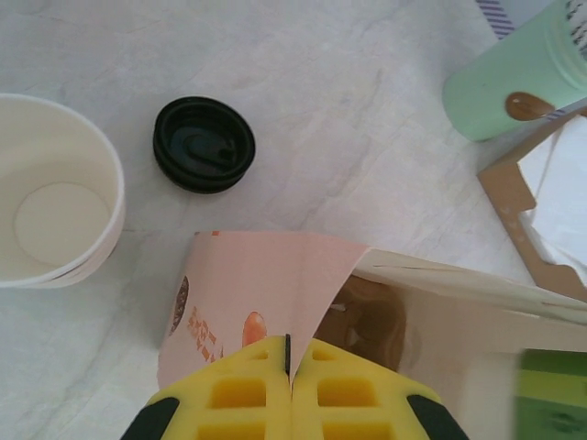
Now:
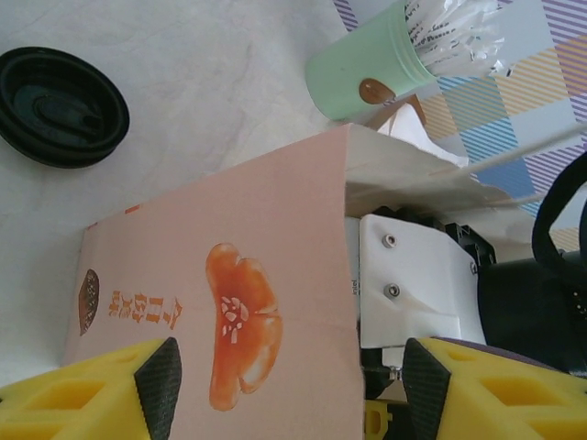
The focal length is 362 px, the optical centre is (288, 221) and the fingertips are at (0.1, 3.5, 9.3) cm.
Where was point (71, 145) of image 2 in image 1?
[208, 175]
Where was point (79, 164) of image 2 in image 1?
[213, 190]
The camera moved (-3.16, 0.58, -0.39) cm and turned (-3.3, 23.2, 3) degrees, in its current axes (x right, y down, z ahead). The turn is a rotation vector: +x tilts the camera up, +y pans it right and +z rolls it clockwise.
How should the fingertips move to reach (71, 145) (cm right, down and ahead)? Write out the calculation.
Match in image 1: (208, 175)
Lens distortion: small
With the camera's turn undone = (208, 175) rotated by (3.3, -23.2, -3) degrees = (23, 151)
Shift in x = 23 - 71 = -48 px
Pixels from centre = 23 - 288 = -265 px
Depth = (focal length * move right - pixels from centre * move ahead) / shift = (362 * (-3.16) - (-265) * (-0.39)) / (-48) = (-1143.92 - 103.35) / (-48) = -1247.27 / (-48) = 26.0 cm
Right of the camera ~ -15.7 cm
Down from the camera ~ -5.5 cm
From the fingertips = (right, down, depth) - fingertips = (-15.7, -5.5, 26.0) - (0.1, 3.5, 9.3) = (-15.8, -9.0, 16.7) cm
Between the fingers? no
